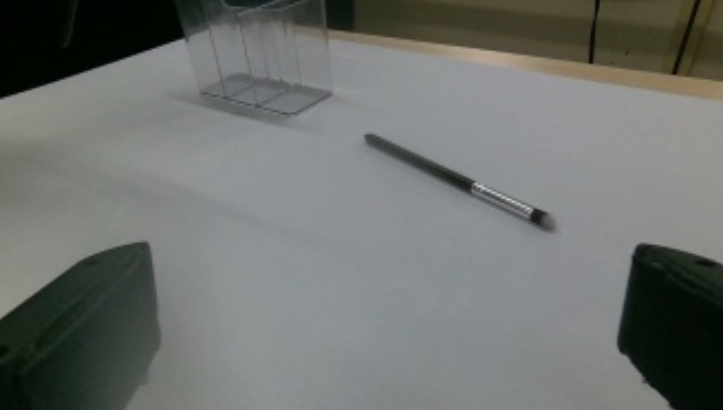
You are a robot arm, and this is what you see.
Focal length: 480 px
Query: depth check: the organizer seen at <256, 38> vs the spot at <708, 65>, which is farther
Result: The spot at <708, 65>
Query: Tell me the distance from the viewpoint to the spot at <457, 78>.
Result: Approximately 0.446 metres
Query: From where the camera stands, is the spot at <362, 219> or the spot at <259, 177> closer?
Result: The spot at <362, 219>
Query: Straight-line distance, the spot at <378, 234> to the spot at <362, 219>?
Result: Approximately 0.017 metres
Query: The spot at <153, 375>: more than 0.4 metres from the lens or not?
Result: No
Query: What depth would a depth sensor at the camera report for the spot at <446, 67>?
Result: Approximately 0.470 metres
